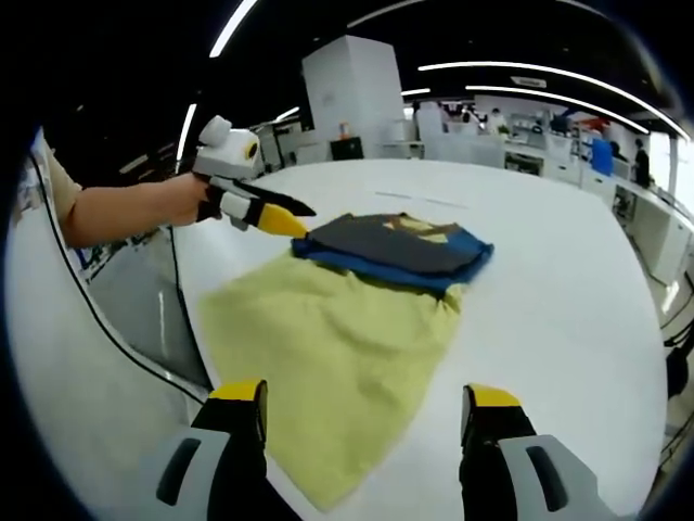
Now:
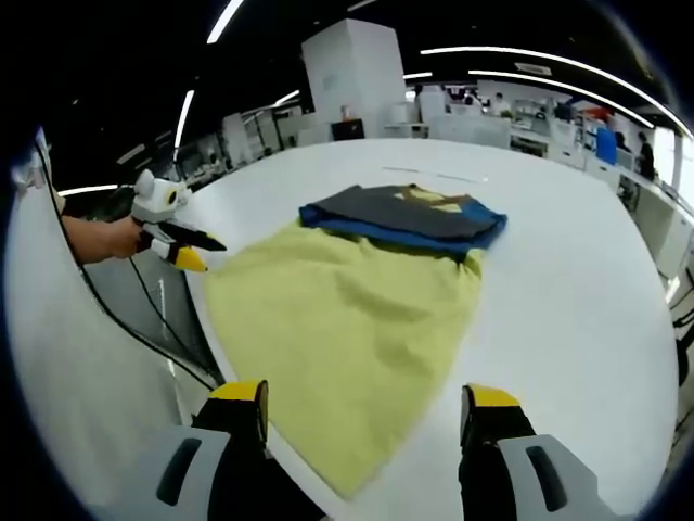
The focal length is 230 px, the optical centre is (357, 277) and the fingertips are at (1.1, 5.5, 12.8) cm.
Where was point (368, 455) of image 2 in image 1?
[345, 474]
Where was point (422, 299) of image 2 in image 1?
[400, 336]
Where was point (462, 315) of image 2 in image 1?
[438, 351]
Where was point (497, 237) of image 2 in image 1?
[480, 269]
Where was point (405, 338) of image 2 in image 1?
[380, 374]
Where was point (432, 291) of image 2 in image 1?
[410, 328]
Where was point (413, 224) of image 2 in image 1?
[399, 257]
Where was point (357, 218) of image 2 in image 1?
[345, 251]
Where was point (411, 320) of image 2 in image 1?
[388, 357]
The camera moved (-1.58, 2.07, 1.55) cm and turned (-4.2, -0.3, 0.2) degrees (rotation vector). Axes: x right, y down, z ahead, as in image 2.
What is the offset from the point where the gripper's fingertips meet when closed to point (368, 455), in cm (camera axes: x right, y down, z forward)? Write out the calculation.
Same point in image 1: (345, 474)
Lens distortion: too large to triangulate
Estimated depth ≈ 11.3 cm
Right of the camera ≈ 0.6 cm
Down from the camera ≈ 11.2 cm
From the fingertips = (right, down, depth) − fingertips = (0.6, 11.2, 11.3) − (1.1, 5.5, 12.8) = (-0.5, 5.7, -1.5) cm
Between the fingers? no
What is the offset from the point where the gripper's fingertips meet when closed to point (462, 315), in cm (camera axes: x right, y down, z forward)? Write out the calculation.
Same point in image 1: (438, 351)
Lens distortion: too large to triangulate
Estimated depth ≈ 17.8 cm
Right of the camera ≈ 8.8 cm
Down from the camera ≈ 3.2 cm
From the fingertips = (right, down, depth) − fingertips = (8.8, 3.2, 17.8) − (1.1, 5.5, 12.8) = (7.7, -2.3, 5.0) cm
Between the fingers? no
